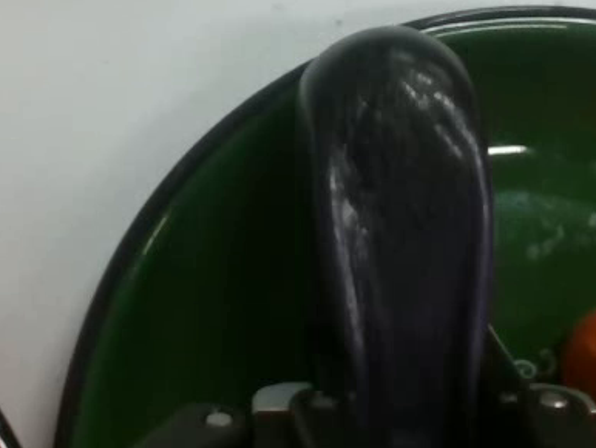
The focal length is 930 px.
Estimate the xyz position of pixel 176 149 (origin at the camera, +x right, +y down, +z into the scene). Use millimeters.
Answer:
(-33, -21, 254)

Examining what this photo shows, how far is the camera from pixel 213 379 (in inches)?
9.19

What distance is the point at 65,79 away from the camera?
0.841 feet

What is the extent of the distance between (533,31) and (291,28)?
0.069 m

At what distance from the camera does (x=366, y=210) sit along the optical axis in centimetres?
15.7

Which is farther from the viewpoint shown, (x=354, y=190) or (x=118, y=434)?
(x=118, y=434)

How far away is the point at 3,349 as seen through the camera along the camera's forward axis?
241mm

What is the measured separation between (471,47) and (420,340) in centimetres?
9.7

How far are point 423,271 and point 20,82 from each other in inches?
5.76

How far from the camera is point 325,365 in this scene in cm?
15.8

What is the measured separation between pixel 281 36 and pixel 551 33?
7.5cm

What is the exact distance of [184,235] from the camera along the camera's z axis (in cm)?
22.3

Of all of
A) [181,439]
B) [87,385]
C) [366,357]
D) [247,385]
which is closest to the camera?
[181,439]

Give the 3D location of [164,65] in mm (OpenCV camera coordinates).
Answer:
(-37, -44, 259)

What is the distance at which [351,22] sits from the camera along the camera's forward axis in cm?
26.4

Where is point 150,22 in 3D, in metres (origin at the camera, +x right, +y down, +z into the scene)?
(-0.042, -0.057, 0.261)

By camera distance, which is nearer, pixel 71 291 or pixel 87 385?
pixel 87 385

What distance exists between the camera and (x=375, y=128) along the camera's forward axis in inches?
6.24

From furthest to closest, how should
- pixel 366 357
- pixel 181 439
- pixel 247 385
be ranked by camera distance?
1. pixel 247 385
2. pixel 366 357
3. pixel 181 439

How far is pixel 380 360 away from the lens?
15.5 centimetres

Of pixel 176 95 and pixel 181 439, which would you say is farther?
pixel 176 95

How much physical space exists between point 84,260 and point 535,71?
4.94 inches

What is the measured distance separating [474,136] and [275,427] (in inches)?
2.37
